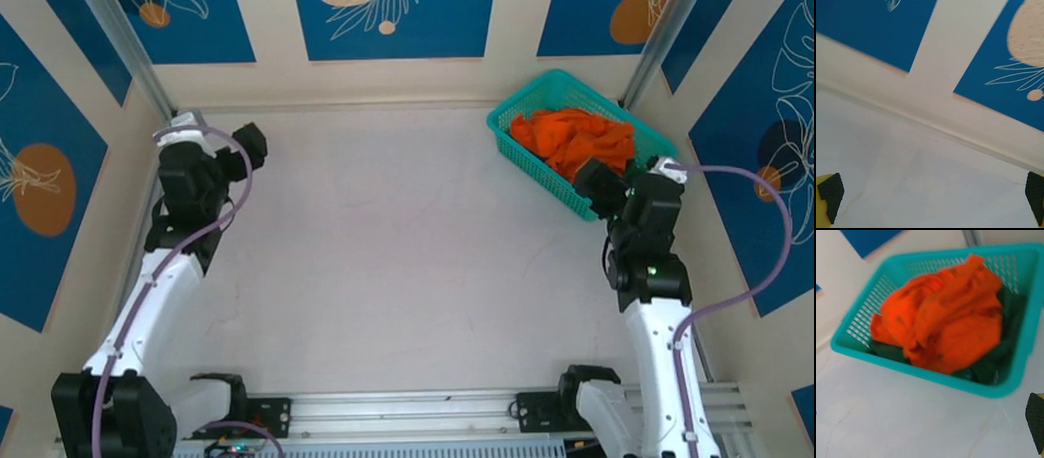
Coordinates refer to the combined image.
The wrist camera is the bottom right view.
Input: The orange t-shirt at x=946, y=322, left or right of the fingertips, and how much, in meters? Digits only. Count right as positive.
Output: +0.041
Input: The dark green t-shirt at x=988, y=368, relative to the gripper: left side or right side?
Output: right
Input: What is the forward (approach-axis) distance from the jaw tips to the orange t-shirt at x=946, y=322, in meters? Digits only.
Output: 0.243
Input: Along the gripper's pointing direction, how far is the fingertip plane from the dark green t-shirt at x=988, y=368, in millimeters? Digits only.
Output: 195
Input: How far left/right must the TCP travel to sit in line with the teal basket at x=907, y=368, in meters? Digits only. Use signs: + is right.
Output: -0.017
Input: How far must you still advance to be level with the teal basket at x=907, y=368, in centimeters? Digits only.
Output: 18.4
